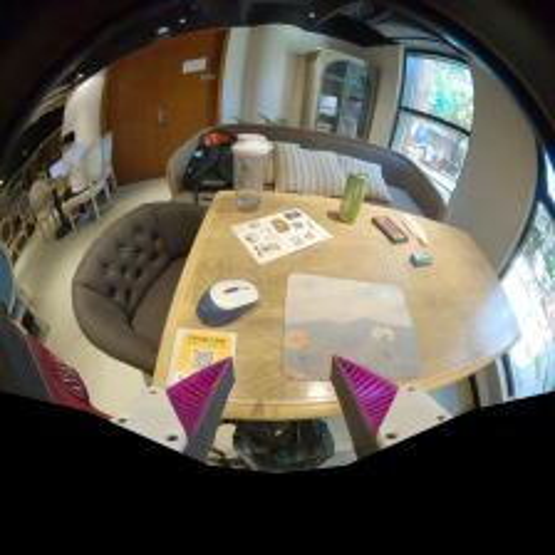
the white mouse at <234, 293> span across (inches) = 2.4
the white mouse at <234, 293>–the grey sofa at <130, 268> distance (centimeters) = 52.3
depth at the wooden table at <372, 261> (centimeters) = 49.1
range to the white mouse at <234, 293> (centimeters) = 35.5
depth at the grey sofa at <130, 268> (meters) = 0.628
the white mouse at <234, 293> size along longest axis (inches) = 4.2
